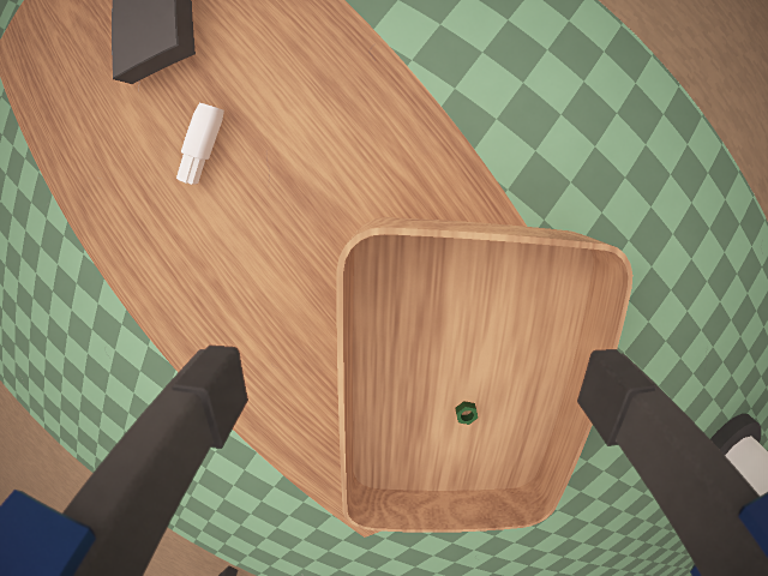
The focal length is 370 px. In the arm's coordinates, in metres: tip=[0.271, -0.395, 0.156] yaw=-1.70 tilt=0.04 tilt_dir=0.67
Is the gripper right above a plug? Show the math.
Plug: at (199, 142)
Spot straight below the gripper: (411, 283)
Offset right in the image ≈ -0.113 m
Offset up in the image ≈ 0.079 m
Image right, in the arm's axes = (cos(yaw), sin(yaw)) = (cos(-1.70), sin(-1.70)) = (-0.129, -0.992)
Image up, in the arm's axes = (-sin(yaw), cos(yaw)) = (0.992, -0.129)
Move = offset right * image right + offset up * image up = -0.113 * (-0.129, -0.992) + 0.079 * (0.992, -0.129) = (0.093, 0.102) m
Target = tip + move = (0.271, -0.395) + (0.093, 0.102) = (0.364, -0.293) m
Length of the move = sqrt(0.093^2 + 0.102^2) = 0.138 m
Lined up (within 0.02 m)? 0.138 >= 0.02, so no
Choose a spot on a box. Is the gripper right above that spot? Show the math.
Box: at (149, 36)
Spot straight below the gripper: (411, 283)
Offset right in the image ≈ -0.147 m
Offset up in the image ≈ 0.147 m
Image right, in the arm's axes = (cos(yaw), sin(yaw)) = (cos(-1.70), sin(-1.70)) = (-0.129, -0.992)
Image up, in the arm's axes = (-sin(yaw), cos(yaw)) = (0.992, -0.129)
Move = offset right * image right + offset up * image up = -0.147 * (-0.129, -0.992) + 0.147 * (0.992, -0.129) = (0.165, 0.127) m
Target = tip + move = (0.271, -0.395) + (0.165, 0.127) = (0.436, -0.268) m
Length of the move = sqrt(0.165^2 + 0.127^2) = 0.208 m
Lined up (within 0.02 m)? 0.208 >= 0.02, so no
